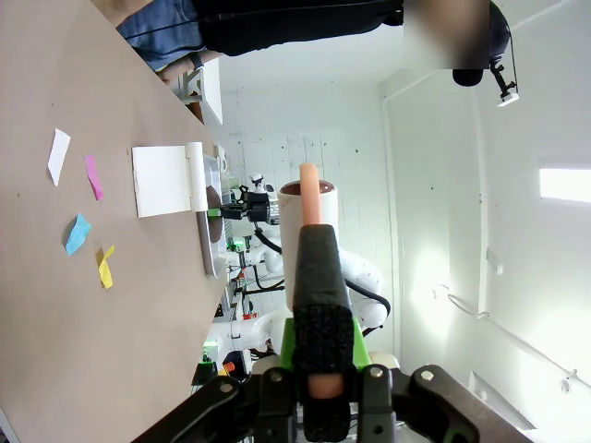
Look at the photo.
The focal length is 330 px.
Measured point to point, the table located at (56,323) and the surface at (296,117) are 155.6 in apart.
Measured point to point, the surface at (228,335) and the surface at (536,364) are 77.9 in apart.
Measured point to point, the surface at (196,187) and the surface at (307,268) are 15.8 in apart.
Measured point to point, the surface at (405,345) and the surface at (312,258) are 169.5 in apart.
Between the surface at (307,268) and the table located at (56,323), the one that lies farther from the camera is the table located at (56,323).
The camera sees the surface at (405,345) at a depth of 154.4 in.
